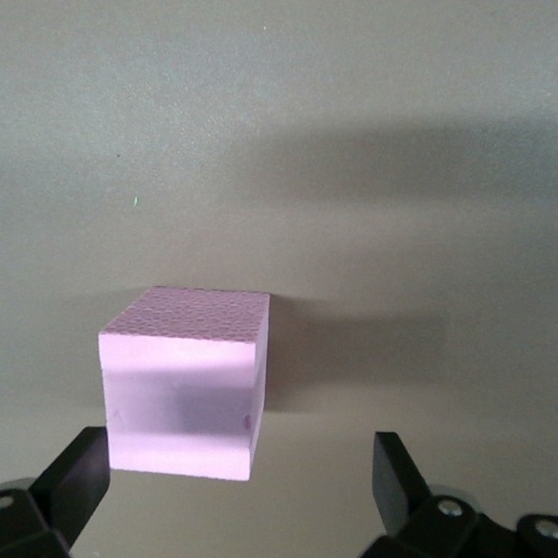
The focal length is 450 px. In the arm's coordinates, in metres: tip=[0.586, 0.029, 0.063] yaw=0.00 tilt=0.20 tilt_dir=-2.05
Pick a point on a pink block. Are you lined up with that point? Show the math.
Pink block: at (181, 353)
Spot straight below the gripper: (246, 435)
Gap right in the picture: about -0.023 m
Gap up in the picture: about 0.035 m
Picture right, in the arm's axes = (cos(yaw), sin(yaw)) = (cos(0.00), sin(0.00)) = (1.000, 0.000)
Picture up, in the arm's axes = (-sin(yaw), cos(yaw)) = (0.000, 1.000)
Move = gap right * picture right + gap up * picture up = -0.023 * (1.000, 0.000) + 0.035 * (0.000, 1.000) = (-0.023, 0.035) m
Goal = tip + move = (0.586, 0.029) + (-0.023, 0.035) = (0.563, 0.064) m
Length of the move = sqrt((-0.023)^2 + 0.035^2) = 0.042 m
Lined up (within 0.02 m)? 0.042 >= 0.02, so no
